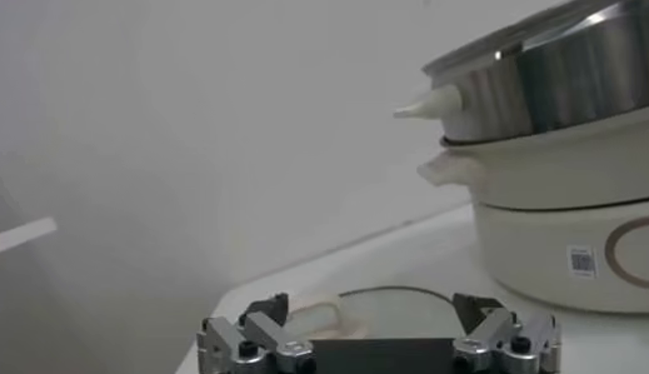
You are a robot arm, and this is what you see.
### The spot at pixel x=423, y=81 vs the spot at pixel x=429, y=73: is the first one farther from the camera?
yes

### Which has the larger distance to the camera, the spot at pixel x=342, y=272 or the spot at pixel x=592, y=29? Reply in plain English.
Between the spot at pixel x=342, y=272 and the spot at pixel x=592, y=29, the more distant from the lens is the spot at pixel x=342, y=272.

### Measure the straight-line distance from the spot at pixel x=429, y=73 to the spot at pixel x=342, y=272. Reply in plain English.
Taking depth into account, the spot at pixel x=429, y=73 and the spot at pixel x=342, y=272 are 328 millimeters apart.

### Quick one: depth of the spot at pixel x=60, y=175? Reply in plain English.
The camera sees the spot at pixel x=60, y=175 at a depth of 665 millimeters.

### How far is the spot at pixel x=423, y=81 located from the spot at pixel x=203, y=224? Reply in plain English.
The actual distance between the spot at pixel x=423, y=81 and the spot at pixel x=203, y=224 is close to 423 millimeters.

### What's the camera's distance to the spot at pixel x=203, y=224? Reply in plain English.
Relative to the camera, the spot at pixel x=203, y=224 sits at a depth of 685 millimeters.

